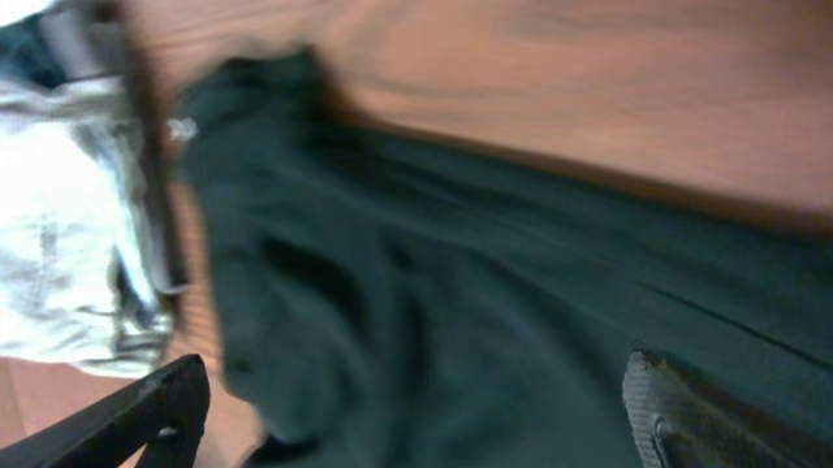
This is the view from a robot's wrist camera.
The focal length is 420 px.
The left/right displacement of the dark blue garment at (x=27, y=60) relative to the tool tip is 0.322 m left.
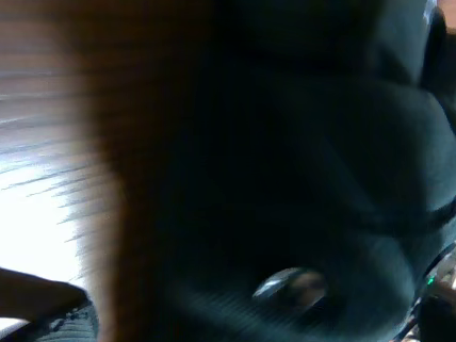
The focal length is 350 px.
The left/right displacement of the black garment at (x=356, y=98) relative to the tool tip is 0.028 m right.
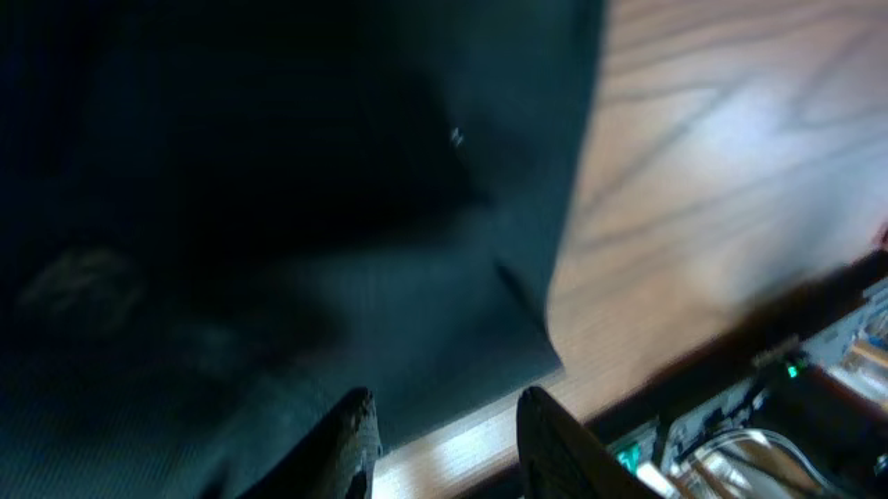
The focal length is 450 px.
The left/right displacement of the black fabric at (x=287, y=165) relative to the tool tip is 0.044 m left.
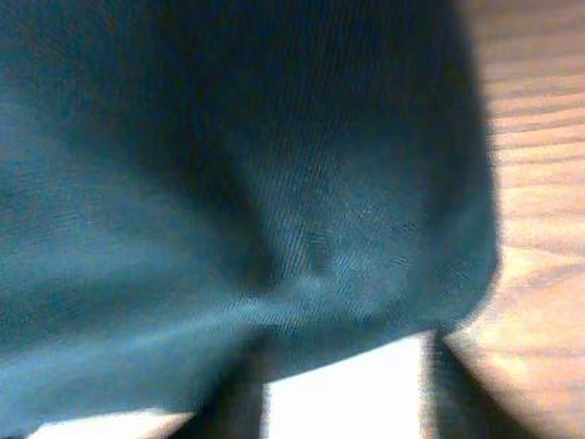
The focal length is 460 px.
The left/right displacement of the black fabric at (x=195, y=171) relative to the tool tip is 0.040 m left.
